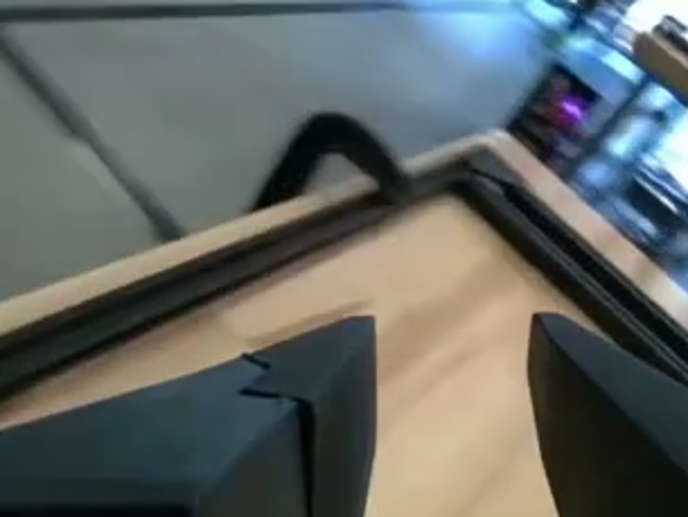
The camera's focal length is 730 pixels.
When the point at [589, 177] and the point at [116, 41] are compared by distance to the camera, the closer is the point at [116, 41].
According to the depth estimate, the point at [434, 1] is 3.93m from the camera.
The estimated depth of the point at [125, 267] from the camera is 0.38m.
